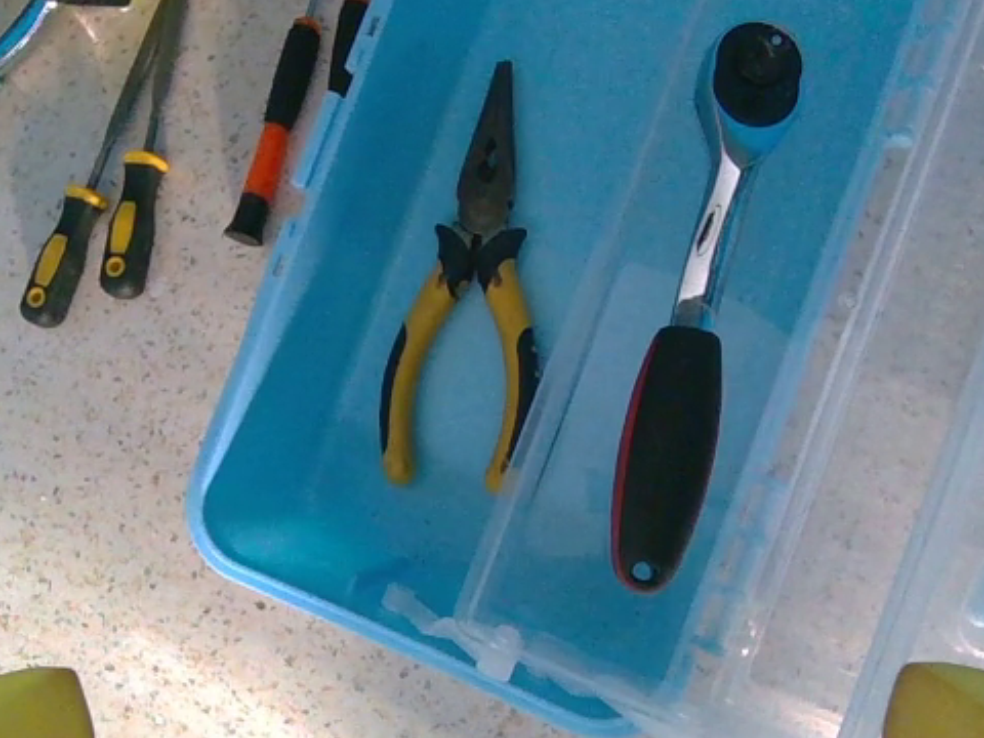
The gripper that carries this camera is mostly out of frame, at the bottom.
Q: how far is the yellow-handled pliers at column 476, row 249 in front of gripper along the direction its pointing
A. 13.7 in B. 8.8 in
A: B.
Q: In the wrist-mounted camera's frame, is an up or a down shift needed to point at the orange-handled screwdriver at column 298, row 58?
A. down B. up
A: B.
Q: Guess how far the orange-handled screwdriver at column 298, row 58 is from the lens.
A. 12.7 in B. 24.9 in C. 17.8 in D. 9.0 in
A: A.
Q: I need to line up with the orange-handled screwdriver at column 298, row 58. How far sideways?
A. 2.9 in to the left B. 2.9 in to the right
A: A.
